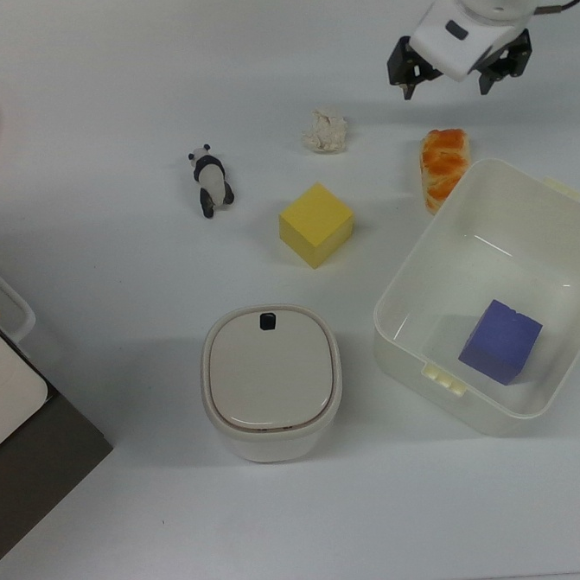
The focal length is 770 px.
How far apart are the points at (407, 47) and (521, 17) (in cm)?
14.2
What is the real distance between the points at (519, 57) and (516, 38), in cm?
2.1
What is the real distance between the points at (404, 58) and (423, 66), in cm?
4.2
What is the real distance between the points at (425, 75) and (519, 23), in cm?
14.8
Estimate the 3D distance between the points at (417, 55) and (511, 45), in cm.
10.1
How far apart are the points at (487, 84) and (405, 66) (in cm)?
12.4
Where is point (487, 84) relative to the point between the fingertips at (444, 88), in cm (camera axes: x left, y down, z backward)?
-4.6, 0.0, 2.0
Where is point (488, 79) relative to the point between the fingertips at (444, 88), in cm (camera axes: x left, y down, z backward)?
-4.7, -0.4, 2.5
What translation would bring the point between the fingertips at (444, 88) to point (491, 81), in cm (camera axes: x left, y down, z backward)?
-4.9, -0.1, 3.1
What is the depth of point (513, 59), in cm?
84.7
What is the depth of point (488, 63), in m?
0.793
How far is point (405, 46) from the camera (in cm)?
81.4
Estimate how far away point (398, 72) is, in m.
0.842
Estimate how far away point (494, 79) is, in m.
0.882
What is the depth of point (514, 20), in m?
0.703
